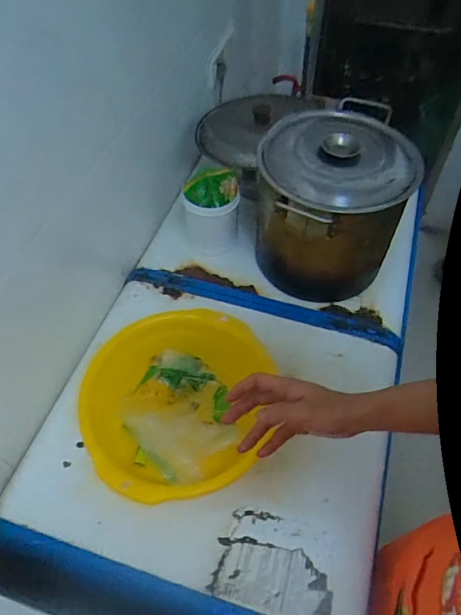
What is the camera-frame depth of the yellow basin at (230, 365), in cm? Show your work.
Edges: (86, 371), (276, 371)
Physical size parallel to the image plane ≈ 29.6 cm
Size in pixels = 276 - 86 = 190 px
Focal length ≈ 470 px
Depth = focal length · physical size / size in pixels = 470 · 29.6 / 190 = 73.2 cm
